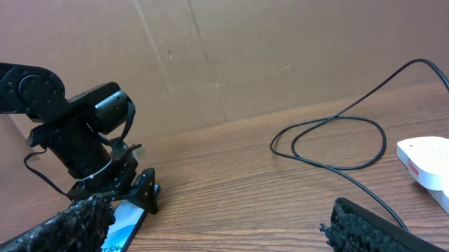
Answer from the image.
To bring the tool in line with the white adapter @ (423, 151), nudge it right.
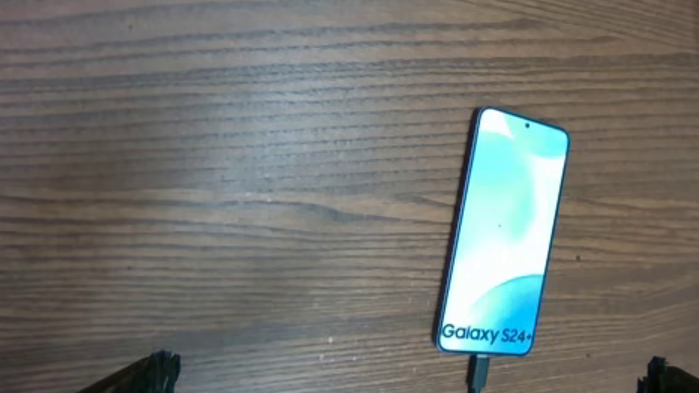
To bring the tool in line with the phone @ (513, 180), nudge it right.
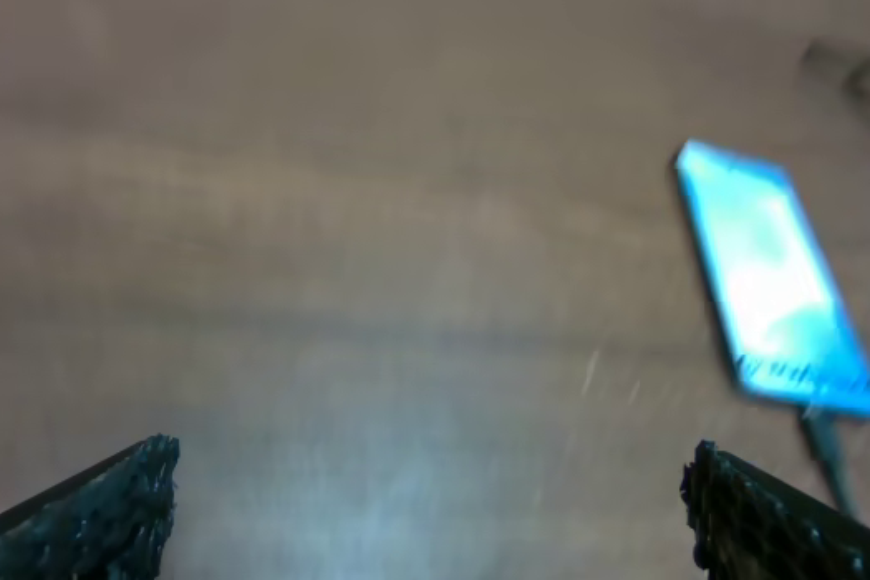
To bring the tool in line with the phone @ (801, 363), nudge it right.
